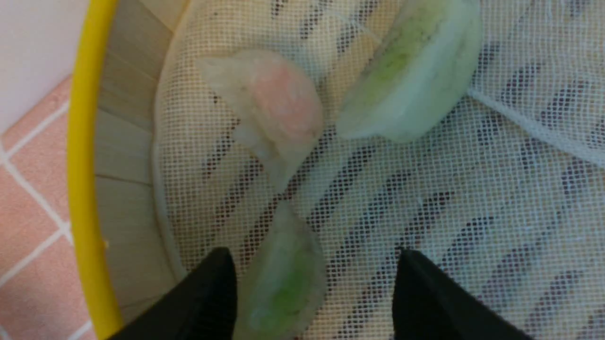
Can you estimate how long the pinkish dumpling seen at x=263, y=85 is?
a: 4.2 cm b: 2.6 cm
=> a: 4.2 cm
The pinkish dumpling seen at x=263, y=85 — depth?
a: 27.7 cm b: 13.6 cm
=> b: 13.6 cm
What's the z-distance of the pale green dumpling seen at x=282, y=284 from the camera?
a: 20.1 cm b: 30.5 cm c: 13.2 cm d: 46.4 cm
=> c: 13.2 cm
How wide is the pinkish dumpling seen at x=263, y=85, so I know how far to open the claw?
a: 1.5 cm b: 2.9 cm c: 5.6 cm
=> b: 2.9 cm
